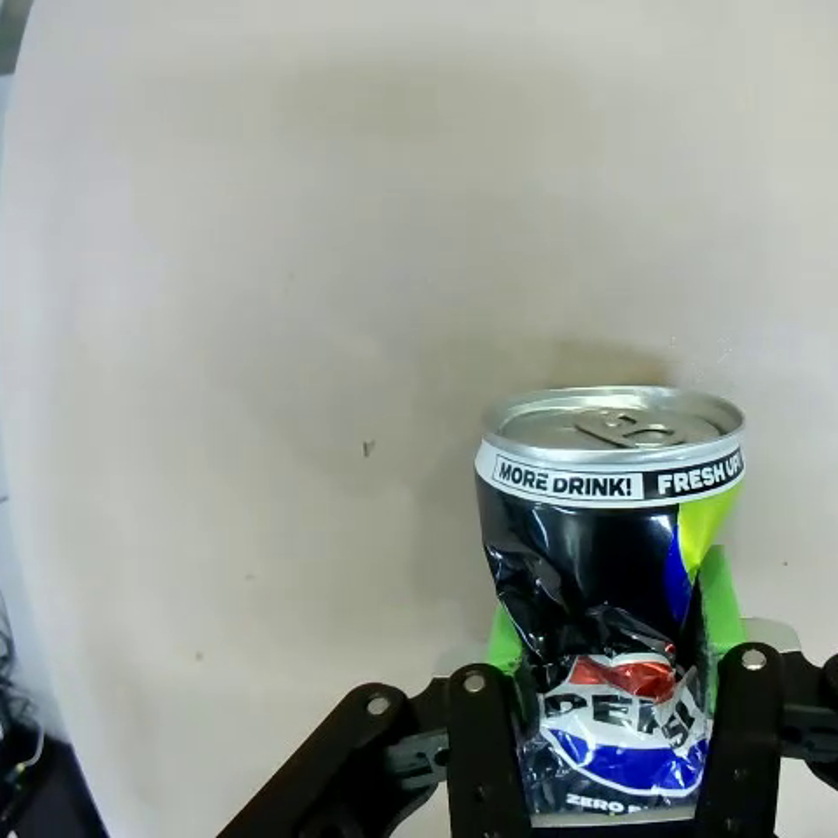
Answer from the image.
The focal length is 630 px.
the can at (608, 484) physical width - 0.046 metres
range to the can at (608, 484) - 0.105 metres
